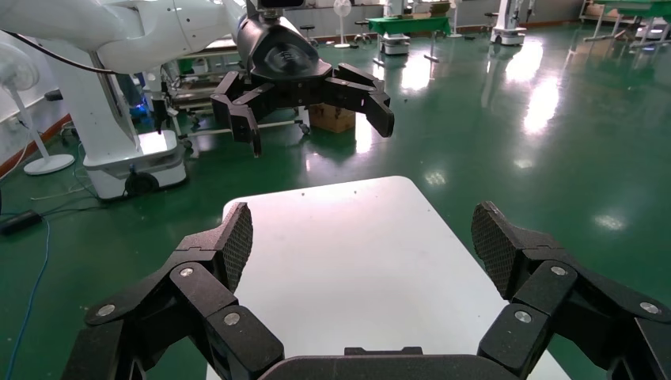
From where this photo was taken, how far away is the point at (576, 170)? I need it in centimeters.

Estimated at 231.3 cm.

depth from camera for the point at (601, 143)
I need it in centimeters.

264.7 cm or so.

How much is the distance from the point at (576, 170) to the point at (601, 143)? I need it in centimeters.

Around 59.3 cm.

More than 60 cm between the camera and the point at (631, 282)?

Yes

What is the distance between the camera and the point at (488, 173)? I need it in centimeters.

231.9 cm from the camera.

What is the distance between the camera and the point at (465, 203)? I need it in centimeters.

Approximately 205.0 cm.

